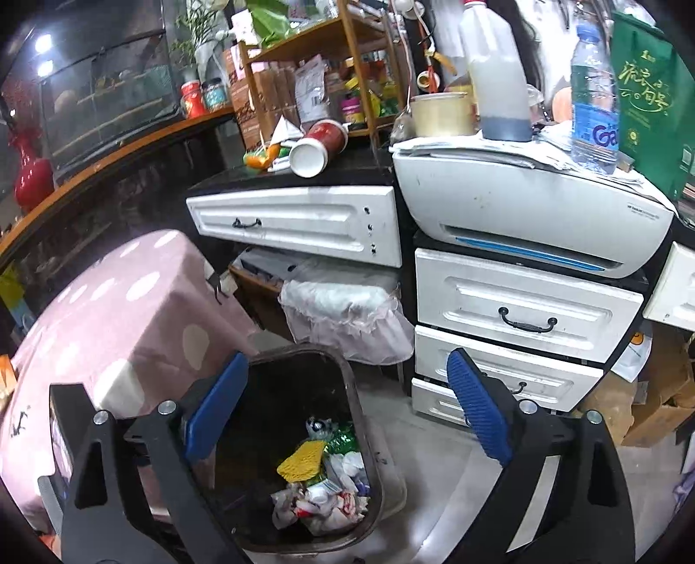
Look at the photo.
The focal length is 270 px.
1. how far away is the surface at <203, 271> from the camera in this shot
41 centimeters
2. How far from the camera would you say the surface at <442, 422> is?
69 centimeters
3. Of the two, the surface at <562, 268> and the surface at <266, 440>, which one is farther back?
the surface at <266, 440>
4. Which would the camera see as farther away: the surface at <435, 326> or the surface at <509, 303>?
the surface at <435, 326>
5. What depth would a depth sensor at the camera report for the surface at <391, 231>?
43 centimeters
